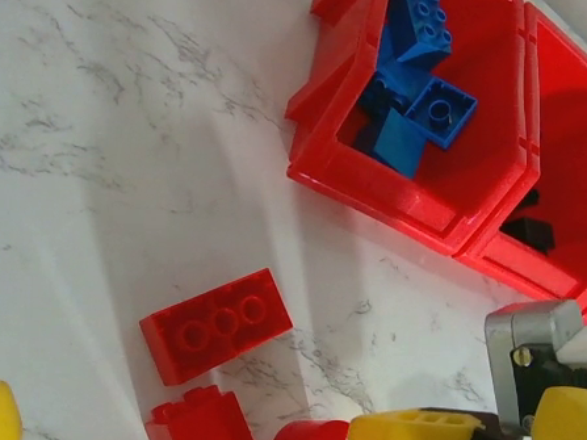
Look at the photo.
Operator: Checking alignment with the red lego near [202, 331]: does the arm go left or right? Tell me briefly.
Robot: From what I can see, left.
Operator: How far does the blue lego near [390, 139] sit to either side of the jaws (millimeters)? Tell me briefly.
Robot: 66 millimeters right, more or less.
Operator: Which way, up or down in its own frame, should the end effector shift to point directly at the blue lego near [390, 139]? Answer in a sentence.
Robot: Move down.
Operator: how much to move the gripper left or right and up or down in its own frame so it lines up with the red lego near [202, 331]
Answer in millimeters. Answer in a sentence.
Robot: It's 32 millimeters left and 70 millimeters down.
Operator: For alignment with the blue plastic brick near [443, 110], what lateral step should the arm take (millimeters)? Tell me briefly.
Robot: 102 millimeters right, roughly.
